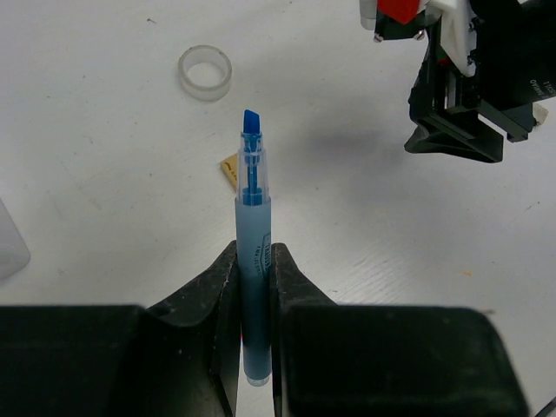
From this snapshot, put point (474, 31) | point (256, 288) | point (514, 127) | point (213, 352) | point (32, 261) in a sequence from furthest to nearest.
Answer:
point (32, 261) > point (514, 127) > point (474, 31) > point (256, 288) > point (213, 352)

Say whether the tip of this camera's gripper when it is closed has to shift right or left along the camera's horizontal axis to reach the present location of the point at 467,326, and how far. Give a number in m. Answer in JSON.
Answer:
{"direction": "right", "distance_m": 0.024}

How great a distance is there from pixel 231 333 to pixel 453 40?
187mm

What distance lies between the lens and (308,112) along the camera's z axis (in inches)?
13.75

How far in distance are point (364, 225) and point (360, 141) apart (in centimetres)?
8.8

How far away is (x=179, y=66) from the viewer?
329 millimetres

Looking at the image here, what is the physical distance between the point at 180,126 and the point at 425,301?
11.40 inches

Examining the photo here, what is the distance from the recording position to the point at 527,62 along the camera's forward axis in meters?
0.182

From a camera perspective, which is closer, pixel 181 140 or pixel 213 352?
pixel 213 352

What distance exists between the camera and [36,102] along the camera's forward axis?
314 millimetres

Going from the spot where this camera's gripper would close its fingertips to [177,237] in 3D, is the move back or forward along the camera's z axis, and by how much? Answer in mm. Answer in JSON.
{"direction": "forward", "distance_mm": 158}

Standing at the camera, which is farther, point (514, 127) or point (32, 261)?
point (32, 261)

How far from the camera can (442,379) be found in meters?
0.030

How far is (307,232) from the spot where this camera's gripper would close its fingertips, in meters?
0.180

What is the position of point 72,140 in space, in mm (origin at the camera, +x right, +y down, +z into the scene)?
(-184, -66, 312)

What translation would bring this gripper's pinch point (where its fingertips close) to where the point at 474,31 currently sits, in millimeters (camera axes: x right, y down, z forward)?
(121, -119, 43)

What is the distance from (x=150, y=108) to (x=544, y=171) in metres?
0.424

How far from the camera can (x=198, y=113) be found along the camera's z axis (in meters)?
0.333

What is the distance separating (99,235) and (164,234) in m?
0.056

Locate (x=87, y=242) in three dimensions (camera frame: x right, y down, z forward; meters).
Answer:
(-0.161, 0.027, 0.297)

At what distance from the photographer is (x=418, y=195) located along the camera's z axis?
347 mm

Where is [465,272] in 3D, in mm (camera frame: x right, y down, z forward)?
(194, 61, 338)

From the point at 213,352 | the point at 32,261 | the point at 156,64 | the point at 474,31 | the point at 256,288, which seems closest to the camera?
the point at 213,352

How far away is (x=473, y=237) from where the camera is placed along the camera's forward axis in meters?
0.347

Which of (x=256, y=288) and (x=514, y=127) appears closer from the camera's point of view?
(x=256, y=288)

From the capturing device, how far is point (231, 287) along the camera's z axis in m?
0.098

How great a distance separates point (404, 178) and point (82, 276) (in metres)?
0.317
